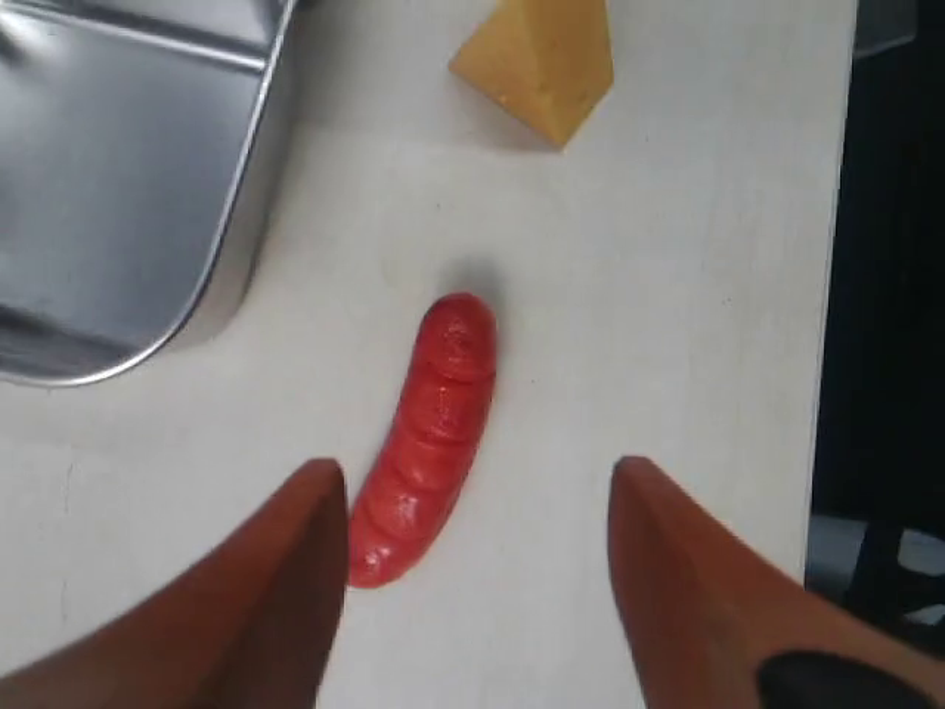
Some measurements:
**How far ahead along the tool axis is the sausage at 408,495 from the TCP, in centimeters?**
Roughly 8.4 centimeters.

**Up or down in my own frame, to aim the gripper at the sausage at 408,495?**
Down.

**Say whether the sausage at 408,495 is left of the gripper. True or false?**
True.

